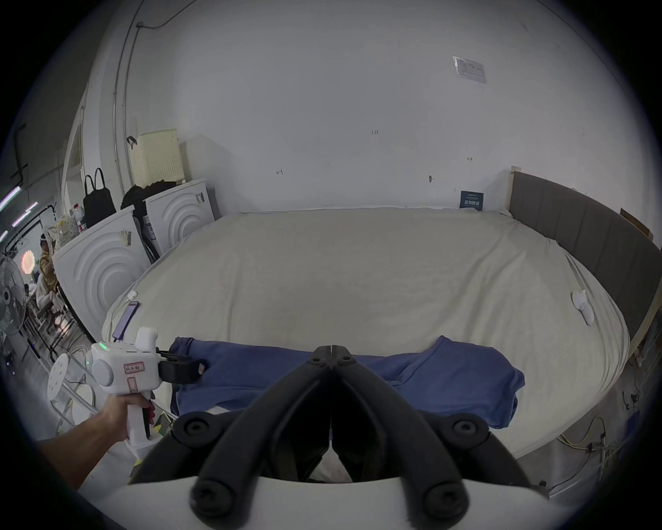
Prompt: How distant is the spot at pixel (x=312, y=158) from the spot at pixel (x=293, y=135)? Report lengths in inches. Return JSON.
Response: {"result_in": 8.2}

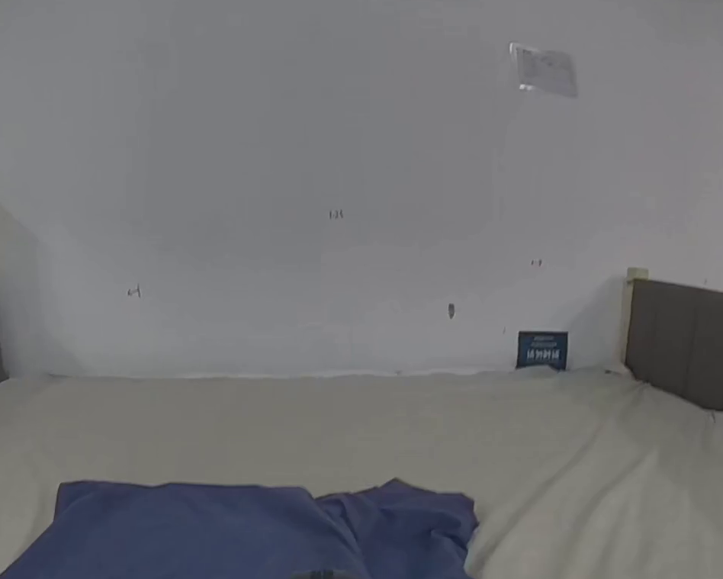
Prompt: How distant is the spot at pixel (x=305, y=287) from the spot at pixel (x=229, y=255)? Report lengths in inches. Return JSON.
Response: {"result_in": 9.8}

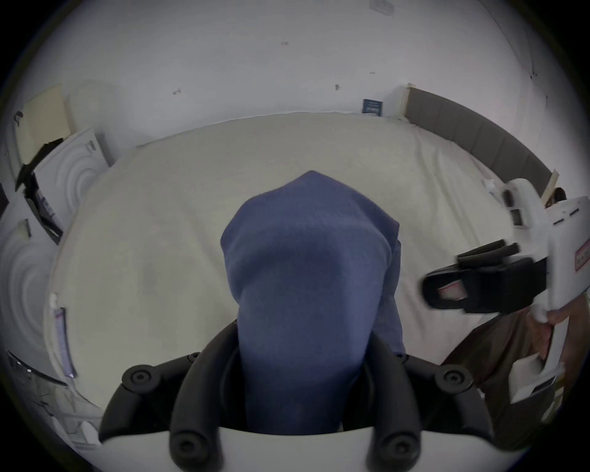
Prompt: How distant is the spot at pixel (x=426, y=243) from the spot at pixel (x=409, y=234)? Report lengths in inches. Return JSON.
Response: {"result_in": 1.5}

